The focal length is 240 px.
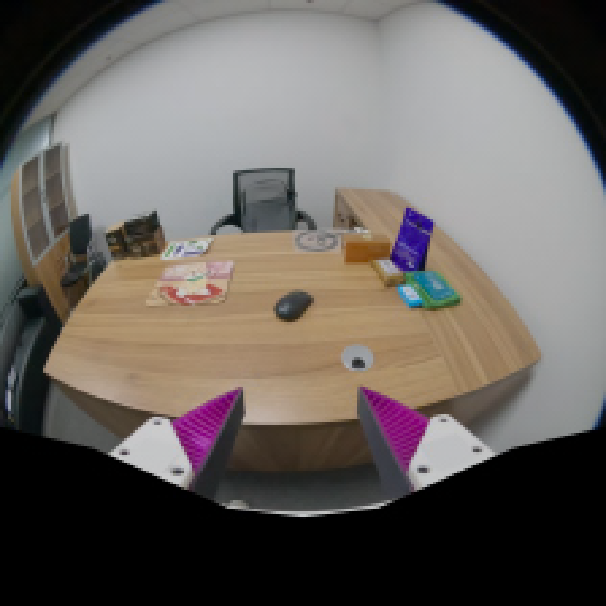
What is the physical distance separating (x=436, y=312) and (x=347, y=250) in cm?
33.0

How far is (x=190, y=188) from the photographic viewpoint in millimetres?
1724

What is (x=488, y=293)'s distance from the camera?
0.66 metres

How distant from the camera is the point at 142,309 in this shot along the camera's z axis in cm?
56.6

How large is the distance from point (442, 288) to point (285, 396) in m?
0.53

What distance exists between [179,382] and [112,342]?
273 millimetres

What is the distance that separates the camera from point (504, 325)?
21.14 inches

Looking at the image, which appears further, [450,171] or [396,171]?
[396,171]

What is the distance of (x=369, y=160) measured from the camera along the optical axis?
67.31 inches

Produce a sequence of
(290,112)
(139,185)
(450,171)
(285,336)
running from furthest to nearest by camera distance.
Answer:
1. (139,185)
2. (290,112)
3. (450,171)
4. (285,336)

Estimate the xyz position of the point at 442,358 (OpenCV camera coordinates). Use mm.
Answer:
(320, 130, 467)

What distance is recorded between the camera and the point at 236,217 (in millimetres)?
1491

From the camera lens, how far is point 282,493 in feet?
2.72

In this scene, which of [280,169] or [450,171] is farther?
[280,169]

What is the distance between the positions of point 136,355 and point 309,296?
1.514ft

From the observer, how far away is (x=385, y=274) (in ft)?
2.15

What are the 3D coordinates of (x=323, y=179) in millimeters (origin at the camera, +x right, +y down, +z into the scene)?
(168, -1033, 1817)

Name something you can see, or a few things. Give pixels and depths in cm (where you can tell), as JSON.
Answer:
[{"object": "round cable port", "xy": [361, 358]}, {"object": "office chair", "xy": [263, 198], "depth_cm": 137.7}, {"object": "wooden desk", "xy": [258, 353], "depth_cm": 48.3}, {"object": "dark computer mouse", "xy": [293, 307], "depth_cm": 55.1}]
